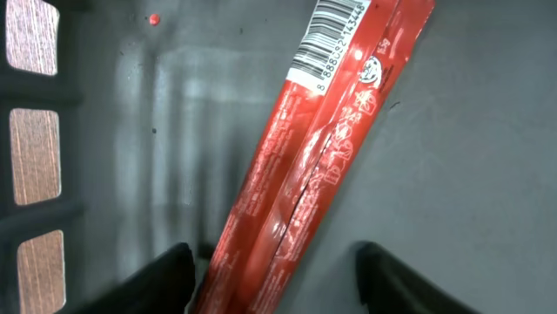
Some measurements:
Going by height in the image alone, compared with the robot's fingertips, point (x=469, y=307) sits lower.
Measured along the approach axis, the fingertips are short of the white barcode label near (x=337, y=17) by 1.9 centimeters.
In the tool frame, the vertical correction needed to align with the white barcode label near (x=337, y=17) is 7.3 centimeters up.
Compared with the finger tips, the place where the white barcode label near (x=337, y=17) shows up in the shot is higher.
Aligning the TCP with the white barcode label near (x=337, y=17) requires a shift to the right.
